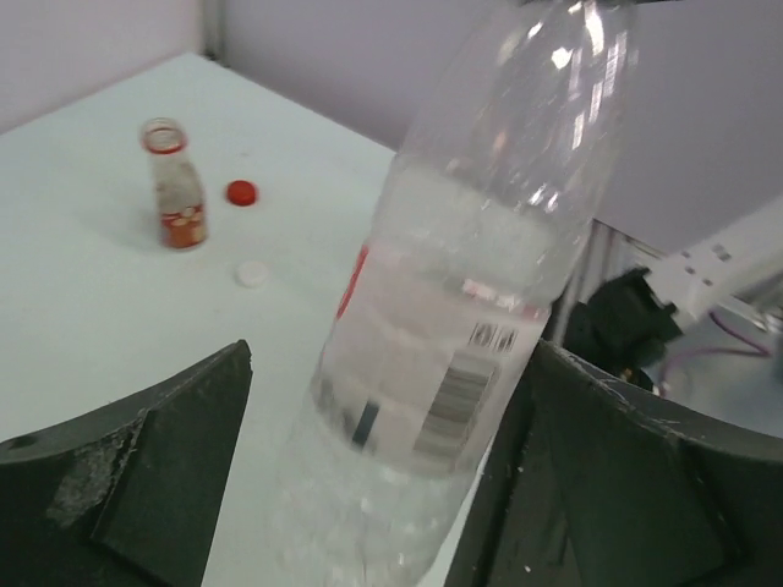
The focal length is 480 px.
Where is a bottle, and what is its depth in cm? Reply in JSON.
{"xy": [496, 182], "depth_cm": 12.8}
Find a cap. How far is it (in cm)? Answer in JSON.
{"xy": [240, 192], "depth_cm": 62.1}
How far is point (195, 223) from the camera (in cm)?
52.6
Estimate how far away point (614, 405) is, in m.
0.09
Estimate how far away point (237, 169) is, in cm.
66.2
